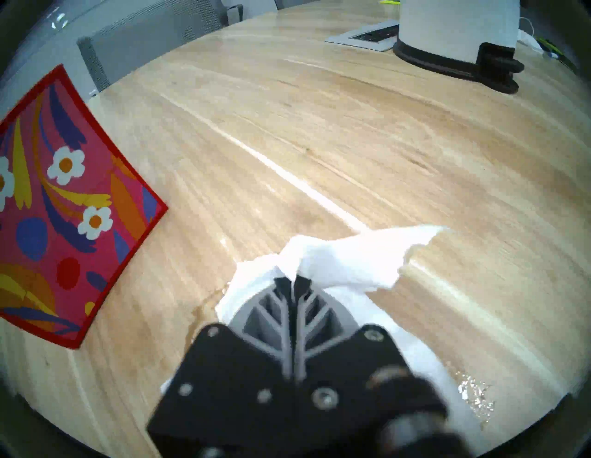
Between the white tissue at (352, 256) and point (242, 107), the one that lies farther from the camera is point (242, 107).
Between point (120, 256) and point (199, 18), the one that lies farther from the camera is point (199, 18).
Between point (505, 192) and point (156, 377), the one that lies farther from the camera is point (505, 192).
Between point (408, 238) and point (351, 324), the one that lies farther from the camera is point (408, 238).
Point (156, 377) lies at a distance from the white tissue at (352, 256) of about 123 mm.
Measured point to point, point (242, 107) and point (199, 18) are 686 mm apart.
